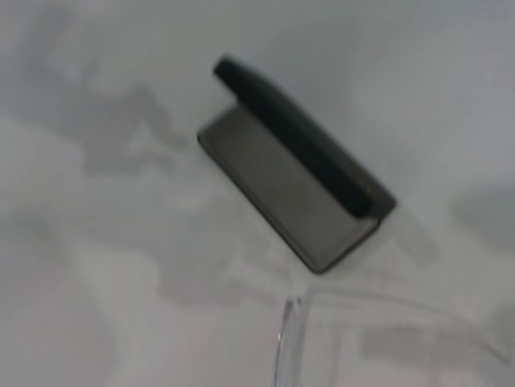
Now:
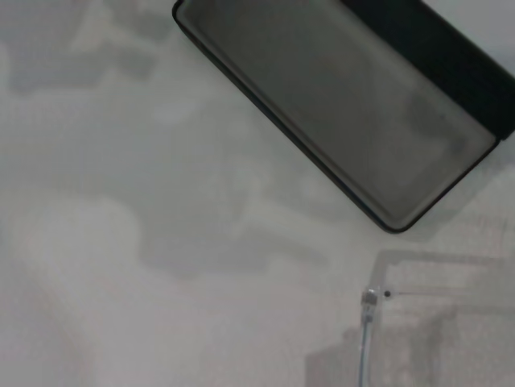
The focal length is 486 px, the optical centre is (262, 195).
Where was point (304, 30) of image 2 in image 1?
[274, 151]
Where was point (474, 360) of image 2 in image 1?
[361, 357]
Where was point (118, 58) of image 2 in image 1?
[161, 161]
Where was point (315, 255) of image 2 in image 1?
[269, 287]
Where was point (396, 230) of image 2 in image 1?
[318, 272]
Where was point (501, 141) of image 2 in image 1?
[381, 222]
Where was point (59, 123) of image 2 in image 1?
[119, 198]
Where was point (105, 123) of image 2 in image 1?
[148, 200]
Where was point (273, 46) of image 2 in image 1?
[255, 159]
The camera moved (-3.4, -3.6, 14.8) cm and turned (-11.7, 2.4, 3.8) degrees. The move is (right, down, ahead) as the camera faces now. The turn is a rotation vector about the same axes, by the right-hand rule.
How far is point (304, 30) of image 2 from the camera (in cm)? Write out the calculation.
In image 1: (274, 151)
Lens distortion: small
With the camera's turn undone = (274, 151) rotated by (11.7, -2.4, -3.8) degrees = (247, 48)
Parallax in x = 247 - 304 = -57 px
Pixels from centre = 247 - 262 = -15 px
Depth = (focal length * move right - pixels from centre * move ahead) / parallax = (486 * (-3.4) - (-15) * 14.8) / (-57) = (-1652.4 - (-222)) / (-57) = -1430.4 / (-57) = 25.1 cm
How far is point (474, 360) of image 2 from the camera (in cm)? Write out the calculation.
In image 1: (361, 357)
Lens distortion: small
With the camera's turn undone = (361, 357) rotated by (11.7, -2.4, -3.8) degrees = (343, 246)
Parallax in x = 343 - 474 = -131 px
Pixels from centre = 343 - 262 = 81 px
Depth = (focal length * move right - pixels from centre * move ahead) / parallax = (486 * (-3.4) - 81 * 14.8) / (-131) = (-1652.4 - 1198.8) / (-131) = -2851.2 / (-131) = 21.8 cm
